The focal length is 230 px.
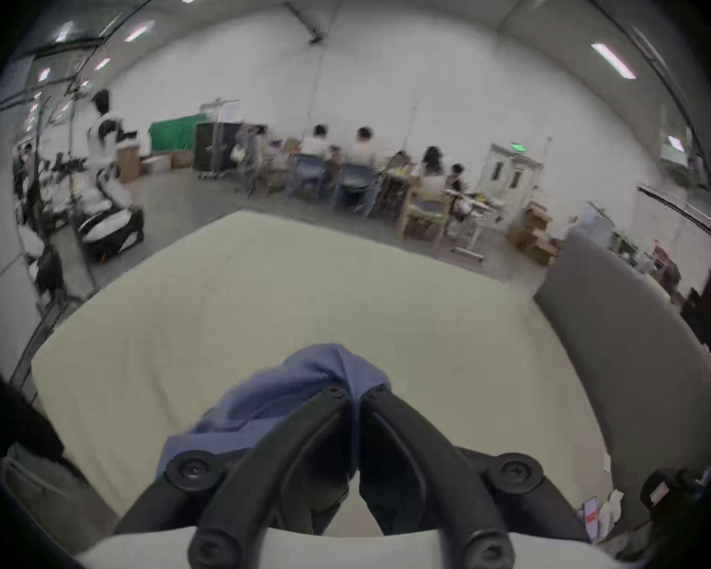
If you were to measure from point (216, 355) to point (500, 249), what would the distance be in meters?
4.822

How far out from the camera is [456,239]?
3518 millimetres

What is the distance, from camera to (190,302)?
0.617 meters

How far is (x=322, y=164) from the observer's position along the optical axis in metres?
2.961

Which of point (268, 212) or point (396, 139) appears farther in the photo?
point (396, 139)

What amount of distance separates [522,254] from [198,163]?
734.5cm

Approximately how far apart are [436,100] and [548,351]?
5.735m

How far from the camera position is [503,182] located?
185.14 inches

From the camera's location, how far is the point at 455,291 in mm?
1029

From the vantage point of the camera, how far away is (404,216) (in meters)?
2.829

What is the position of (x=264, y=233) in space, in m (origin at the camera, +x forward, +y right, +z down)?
(1.133, -0.482, -0.269)

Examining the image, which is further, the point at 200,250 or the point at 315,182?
the point at 315,182

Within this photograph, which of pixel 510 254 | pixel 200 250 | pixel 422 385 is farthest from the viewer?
pixel 510 254

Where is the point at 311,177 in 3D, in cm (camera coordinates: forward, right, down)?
(311.2, -65.4, -158.5)

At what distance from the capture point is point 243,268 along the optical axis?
0.833 metres

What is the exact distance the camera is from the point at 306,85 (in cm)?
426.2

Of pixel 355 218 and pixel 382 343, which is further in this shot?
pixel 355 218

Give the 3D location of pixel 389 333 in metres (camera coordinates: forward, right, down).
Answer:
(0.718, 0.109, 0.156)

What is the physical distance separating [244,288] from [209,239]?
0.470 m

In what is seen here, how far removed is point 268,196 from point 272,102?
3703mm

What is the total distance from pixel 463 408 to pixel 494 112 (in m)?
6.350

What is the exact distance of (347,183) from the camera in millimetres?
2844

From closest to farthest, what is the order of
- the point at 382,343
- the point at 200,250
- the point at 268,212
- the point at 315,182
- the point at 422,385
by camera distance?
the point at 422,385 → the point at 382,343 → the point at 200,250 → the point at 268,212 → the point at 315,182
